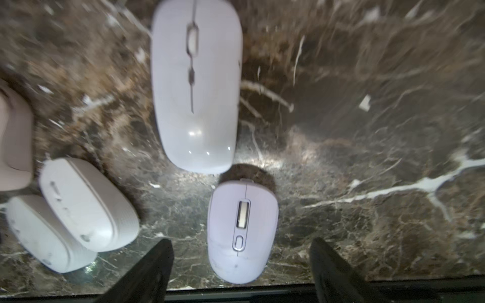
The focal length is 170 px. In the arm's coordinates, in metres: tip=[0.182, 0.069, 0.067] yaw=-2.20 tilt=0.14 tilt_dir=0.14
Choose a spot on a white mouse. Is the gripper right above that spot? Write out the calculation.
White mouse: pixel (196, 27)
Spot straight below the gripper: (247, 199)
Error right in the image ≈ -0.032 m
Error up in the image ≈ 0.108 m
Image right, in the arm's axes = (cos(yaw), sin(yaw)) = (cos(-2.20), sin(-2.20)) = (-0.589, -0.808)
Image up, in the arm's axes = (-sin(yaw), cos(yaw)) = (0.808, -0.589)
Move = error right × image right + error up × image up = -0.032 × (-0.589, -0.808) + 0.108 × (0.808, -0.589) = (0.106, -0.038) m
Target = tip + move = (0.182, 0.069) + (0.106, -0.038) = (0.288, 0.031) m
Length of the move = √(0.106² + (-0.038)²) = 0.113 m
Lined up (within 0.02 m)? 0.113 ≥ 0.02, so no
